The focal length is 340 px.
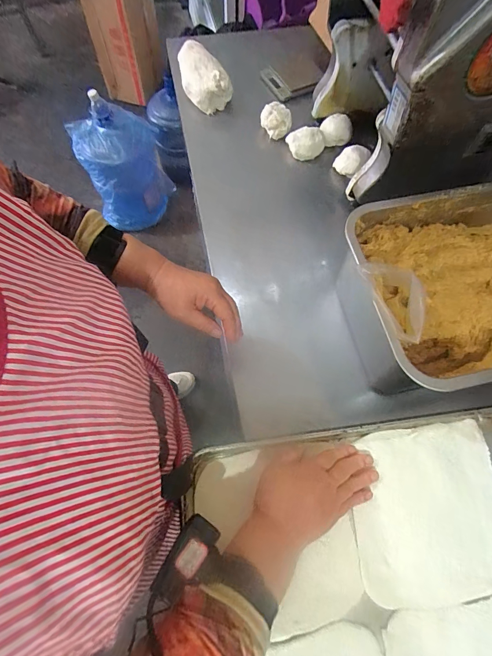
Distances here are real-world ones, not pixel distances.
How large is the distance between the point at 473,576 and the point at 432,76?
59.0cm

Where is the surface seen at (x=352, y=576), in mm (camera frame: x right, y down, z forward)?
(120, 282, 384)

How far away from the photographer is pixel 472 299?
1.702 ft

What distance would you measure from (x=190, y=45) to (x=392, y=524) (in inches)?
37.38

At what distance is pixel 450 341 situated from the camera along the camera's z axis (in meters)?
0.506

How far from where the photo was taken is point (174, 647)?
251 mm

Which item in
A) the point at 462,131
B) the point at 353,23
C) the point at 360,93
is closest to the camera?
the point at 462,131

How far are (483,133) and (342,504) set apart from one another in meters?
0.576

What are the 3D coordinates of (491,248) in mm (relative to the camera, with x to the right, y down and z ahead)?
(369, -119, 509)

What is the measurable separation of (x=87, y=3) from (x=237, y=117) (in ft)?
4.445

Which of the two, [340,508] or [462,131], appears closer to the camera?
[340,508]

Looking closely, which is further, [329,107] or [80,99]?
[80,99]

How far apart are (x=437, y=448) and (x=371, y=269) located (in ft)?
0.835

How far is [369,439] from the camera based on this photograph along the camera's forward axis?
0.440 m

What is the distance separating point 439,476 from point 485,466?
6.3 cm

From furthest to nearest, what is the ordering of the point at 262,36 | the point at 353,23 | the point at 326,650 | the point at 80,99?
the point at 80,99, the point at 262,36, the point at 353,23, the point at 326,650

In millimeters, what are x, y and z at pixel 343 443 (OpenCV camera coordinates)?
(126, 149, 439)

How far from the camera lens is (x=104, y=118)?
4.018 ft

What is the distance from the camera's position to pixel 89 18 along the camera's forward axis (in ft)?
5.097

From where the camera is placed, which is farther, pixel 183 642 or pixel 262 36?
pixel 262 36

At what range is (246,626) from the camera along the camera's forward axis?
26.8cm

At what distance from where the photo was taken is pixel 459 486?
42.5 cm

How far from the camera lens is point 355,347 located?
0.558 metres
